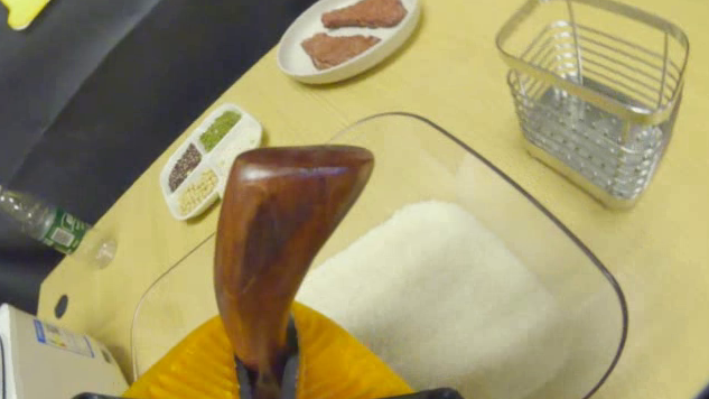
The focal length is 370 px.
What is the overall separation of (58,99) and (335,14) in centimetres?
51.2

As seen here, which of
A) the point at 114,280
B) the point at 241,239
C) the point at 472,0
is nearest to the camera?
the point at 241,239

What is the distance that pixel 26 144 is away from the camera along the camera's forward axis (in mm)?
453

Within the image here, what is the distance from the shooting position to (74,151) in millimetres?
520

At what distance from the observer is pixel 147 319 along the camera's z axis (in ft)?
1.12

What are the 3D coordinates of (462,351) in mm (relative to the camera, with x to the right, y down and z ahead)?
(64, 94, 177)

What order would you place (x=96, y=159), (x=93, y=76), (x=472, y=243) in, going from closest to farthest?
(x=472, y=243) < (x=93, y=76) < (x=96, y=159)

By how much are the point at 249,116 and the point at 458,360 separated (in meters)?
0.38

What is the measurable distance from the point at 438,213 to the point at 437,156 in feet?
0.21

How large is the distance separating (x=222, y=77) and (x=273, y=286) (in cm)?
61.9

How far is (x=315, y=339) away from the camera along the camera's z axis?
0.12m

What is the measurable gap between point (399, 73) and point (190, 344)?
1.065 ft

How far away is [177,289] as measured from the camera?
0.34 metres

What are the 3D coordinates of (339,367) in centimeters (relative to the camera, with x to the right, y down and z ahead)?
(-0.1, 5.9, 10.2)

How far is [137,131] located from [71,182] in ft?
0.61

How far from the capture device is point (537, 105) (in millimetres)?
181

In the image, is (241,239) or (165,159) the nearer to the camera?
(241,239)

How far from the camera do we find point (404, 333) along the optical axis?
197mm

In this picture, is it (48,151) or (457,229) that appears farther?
(48,151)

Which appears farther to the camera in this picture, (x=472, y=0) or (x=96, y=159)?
(x=96, y=159)

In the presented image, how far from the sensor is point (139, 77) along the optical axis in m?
0.52

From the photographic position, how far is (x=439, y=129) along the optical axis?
28.3 cm

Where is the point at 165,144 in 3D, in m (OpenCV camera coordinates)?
(-0.359, -0.118, 0.611)
